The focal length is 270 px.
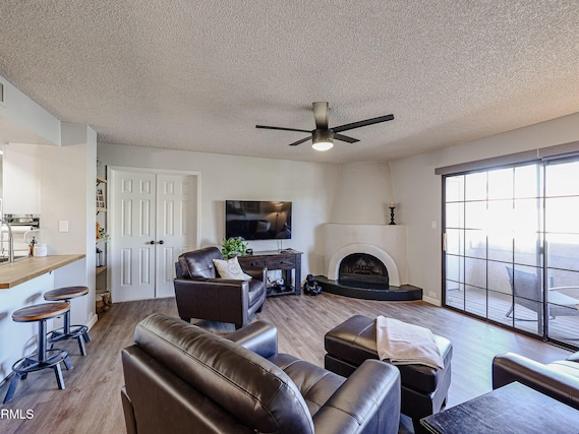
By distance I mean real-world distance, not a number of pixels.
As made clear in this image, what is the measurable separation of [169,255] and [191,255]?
54.7 inches

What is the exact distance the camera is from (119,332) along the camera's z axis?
3.04m

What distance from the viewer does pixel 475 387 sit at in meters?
2.12

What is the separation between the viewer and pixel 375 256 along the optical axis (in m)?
4.82

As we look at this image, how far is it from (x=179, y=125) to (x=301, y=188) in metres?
2.61

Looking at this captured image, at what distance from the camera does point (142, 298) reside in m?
4.28

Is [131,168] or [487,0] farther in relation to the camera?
[131,168]

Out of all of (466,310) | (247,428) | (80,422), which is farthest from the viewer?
(466,310)

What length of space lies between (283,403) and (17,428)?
2.07 meters

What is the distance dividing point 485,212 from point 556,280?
107 centimetres

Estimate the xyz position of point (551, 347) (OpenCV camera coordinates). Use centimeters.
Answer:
(270, 135, 286)

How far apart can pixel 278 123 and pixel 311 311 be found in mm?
2547

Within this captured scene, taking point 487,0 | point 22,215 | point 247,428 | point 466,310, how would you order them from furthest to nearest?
point 466,310, point 22,215, point 487,0, point 247,428

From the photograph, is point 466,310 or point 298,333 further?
point 466,310

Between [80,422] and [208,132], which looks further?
[208,132]

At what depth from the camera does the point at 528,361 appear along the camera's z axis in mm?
1458

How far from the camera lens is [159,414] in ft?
3.28

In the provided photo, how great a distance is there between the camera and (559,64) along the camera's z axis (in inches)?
75.0

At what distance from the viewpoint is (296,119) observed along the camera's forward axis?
2.96 m

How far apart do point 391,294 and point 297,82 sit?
3509mm

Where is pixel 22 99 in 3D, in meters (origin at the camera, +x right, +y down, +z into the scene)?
(-2.31, -1.02, 2.33)

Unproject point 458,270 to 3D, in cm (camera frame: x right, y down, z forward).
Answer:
(251, 80, 409)

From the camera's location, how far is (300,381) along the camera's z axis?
58.1 inches
